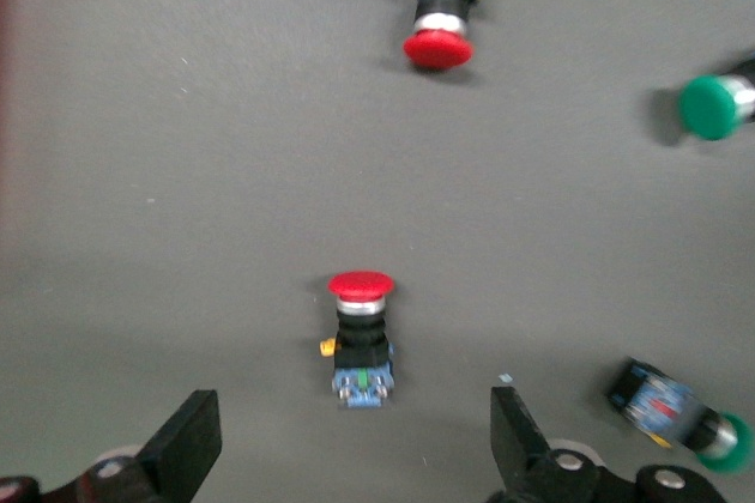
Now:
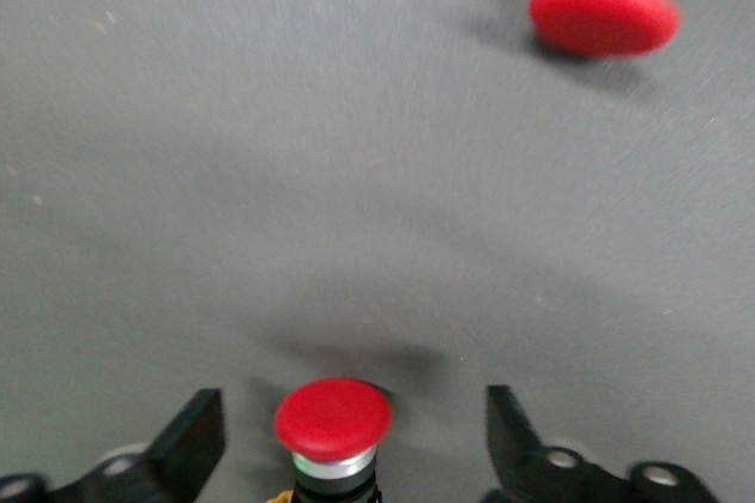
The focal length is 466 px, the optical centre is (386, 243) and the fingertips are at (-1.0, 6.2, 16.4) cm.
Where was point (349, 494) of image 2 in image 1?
[372, 325]
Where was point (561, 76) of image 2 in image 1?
[431, 80]
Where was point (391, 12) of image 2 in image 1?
[335, 63]
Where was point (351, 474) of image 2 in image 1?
[373, 313]
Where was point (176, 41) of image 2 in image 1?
[223, 97]
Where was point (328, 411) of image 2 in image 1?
[356, 279]
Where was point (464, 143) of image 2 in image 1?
[387, 124]
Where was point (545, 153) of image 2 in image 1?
[431, 122]
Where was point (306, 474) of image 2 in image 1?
[347, 315]
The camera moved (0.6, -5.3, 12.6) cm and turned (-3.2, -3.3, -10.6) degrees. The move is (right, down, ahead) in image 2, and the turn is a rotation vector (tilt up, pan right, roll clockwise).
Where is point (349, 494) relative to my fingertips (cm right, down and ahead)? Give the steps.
In image 1: (372, 325)
Lens distortion: small
Corrected for the turn = (372, 325) rotated by (3.2, 3.3, 10.6) degrees = (386, 297)
Shift in y = 297 − 494 = -197 px
Pixels from centre = 297 − 243 = 54 px
Depth = (focal length × move down − pixels from centre × move ahead) / shift = (466 × (-5.3) − 54 × 12.6) / (-197) = (-2469.8 − 680.4) / (-197) = -3150.2 / (-197) = 16.0 cm
Right of the camera = (x − centre x) × depth / focal length = (349 − 386) × 16.0 / 466 = -1.3 cm
Down from the camera = (y − centre y) × depth / focal length = (494 − 243) × 16.0 / 466 = 8.6 cm
From the fingertips = (right, down, depth) − fingertips = (-1.3, 8.6, 16.0) − (-1.0, 6.2, 16.4) = (-0.3, 2.4, -0.4) cm
Between the fingers? no
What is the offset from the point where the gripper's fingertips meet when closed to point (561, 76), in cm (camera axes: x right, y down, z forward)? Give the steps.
In image 1: (431, 80)
Lens distortion: small
Corrected for the turn = (431, 80) rotated by (3.2, 3.3, 10.6) degrees = (492, 63)
Shift in x = 492 − 561 = -69 px
Pixels from centre = 492 − 386 = 106 px
Depth = (focal length × move right − pixels from centre × move ahead) / shift = (466 × 0.6 − 106 × 12.6) / (-69) = (279.6 − 1335.6) / (-69) = -1056 / (-69) = 15.3 cm
Right of the camera = (x − centre x) × depth / focal length = (561 − 386) × 15.3 / 466 = 5.7 cm
Down from the camera = (y − centre y) × depth / focal length = (76 − 243) × 15.3 / 466 = -5.5 cm
From the fingertips = (right, down, depth) − fingertips = (5.7, -5.5, 15.3) − (-1.0, 6.2, 16.4) = (6.7, -11.7, -1.1) cm
Between the fingers? no
